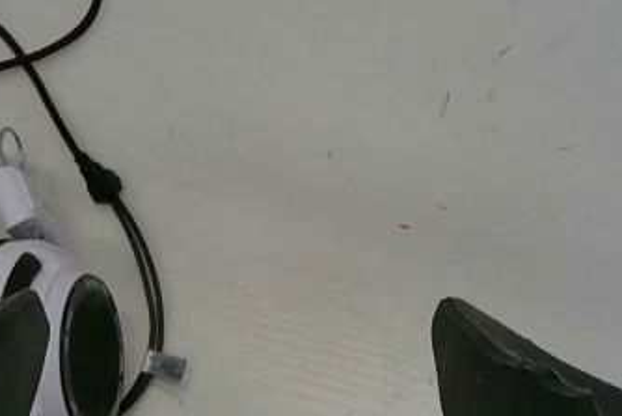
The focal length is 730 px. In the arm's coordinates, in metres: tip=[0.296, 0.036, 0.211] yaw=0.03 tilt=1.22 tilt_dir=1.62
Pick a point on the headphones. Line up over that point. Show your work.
Headphones: at (94, 357)
Spot straight below the gripper: (274, 409)
Offset right in the image ≈ -0.070 m
Offset up in the image ≈ 0.014 m
Image right, in the arm's axes = (cos(yaw), sin(yaw)) = (cos(0.03), sin(0.03)) = (1.000, 0.030)
Image up, in the arm's axes = (-sin(yaw), cos(yaw)) = (-0.030, 1.000)
Move = offset right × image right + offset up × image up = -0.070 × (1.000, 0.030) + 0.014 × (-0.030, 1.000) = (-0.070, 0.012) m
Goal = tip + move = (0.296, 0.036) + (-0.070, 0.012) = (0.226, 0.048) m
Distance to move = √((-0.070)² + 0.012²) = 0.071 m
Lined up before moving (within 0.02 m)? 0.071 ≥ 0.02, so no
